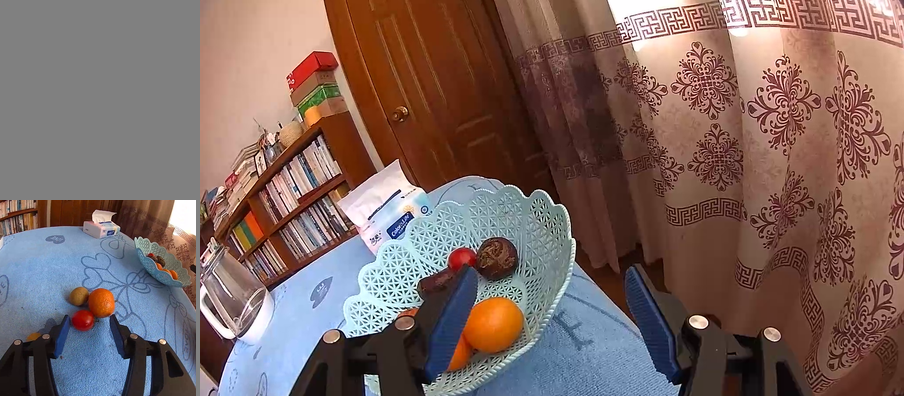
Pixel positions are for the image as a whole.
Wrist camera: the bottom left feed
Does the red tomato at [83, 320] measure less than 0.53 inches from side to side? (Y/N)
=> N.
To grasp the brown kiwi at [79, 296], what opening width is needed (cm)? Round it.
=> 3 centimeters.
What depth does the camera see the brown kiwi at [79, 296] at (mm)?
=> 132 millimeters.
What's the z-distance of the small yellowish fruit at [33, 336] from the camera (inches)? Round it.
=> 4 inches.
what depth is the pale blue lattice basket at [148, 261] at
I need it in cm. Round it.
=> 18 centimeters.
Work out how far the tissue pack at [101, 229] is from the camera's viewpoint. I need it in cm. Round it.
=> 29 centimeters.
